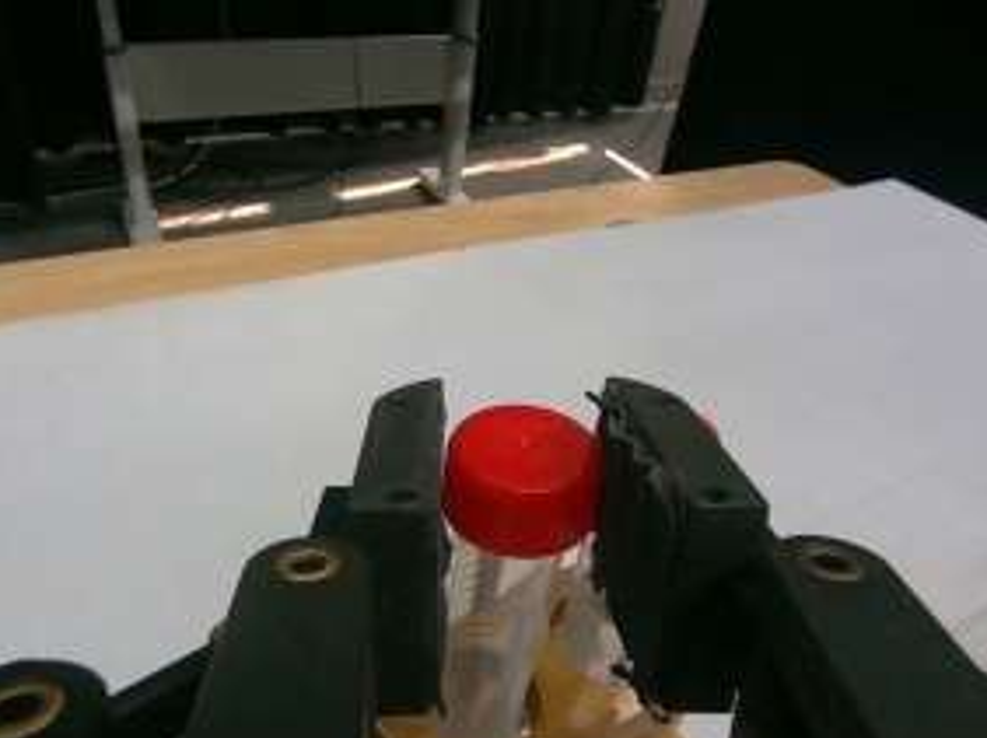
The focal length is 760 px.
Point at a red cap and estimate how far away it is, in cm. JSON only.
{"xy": [519, 494], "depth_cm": 9.0}
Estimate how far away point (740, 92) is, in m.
1.445
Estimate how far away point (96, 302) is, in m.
0.404
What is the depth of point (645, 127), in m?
2.509
